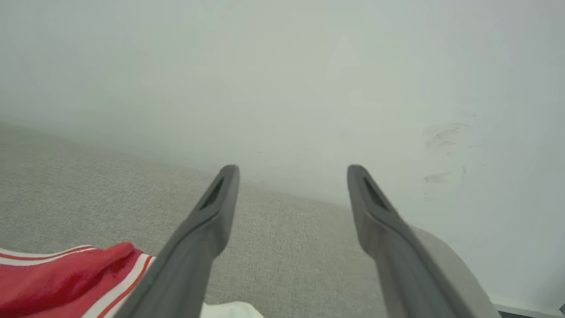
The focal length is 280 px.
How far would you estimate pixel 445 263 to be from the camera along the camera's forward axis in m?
0.375

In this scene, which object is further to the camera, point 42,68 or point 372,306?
point 42,68

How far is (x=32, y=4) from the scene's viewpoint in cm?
49.9

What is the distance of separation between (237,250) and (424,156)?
0.434 m

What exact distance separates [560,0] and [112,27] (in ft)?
2.546

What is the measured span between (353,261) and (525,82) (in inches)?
18.07

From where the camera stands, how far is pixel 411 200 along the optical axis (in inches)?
23.27

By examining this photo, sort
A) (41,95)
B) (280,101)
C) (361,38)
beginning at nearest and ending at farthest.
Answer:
(361,38) < (280,101) < (41,95)

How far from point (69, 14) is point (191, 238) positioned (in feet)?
2.088

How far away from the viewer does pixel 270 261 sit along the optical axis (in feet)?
0.948

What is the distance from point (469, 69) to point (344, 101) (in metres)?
0.224

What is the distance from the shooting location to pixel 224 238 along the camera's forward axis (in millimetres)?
89

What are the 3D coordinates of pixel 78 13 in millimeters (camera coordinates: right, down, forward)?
(-380, -272, 498)

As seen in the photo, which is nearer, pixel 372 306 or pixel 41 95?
pixel 372 306

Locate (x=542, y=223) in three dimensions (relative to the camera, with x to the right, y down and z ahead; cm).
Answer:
(59.0, 14.6, 57.8)

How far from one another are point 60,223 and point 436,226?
0.676 m

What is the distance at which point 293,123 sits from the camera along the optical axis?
1.782 feet

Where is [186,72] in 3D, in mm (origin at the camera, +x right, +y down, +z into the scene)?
(-184, -165, 523)

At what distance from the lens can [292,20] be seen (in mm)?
464

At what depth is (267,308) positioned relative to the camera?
0.794 feet

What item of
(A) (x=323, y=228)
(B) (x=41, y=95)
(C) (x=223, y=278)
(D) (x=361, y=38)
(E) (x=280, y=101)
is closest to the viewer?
(C) (x=223, y=278)

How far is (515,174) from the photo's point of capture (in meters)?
0.537

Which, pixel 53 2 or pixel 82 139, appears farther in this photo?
pixel 82 139
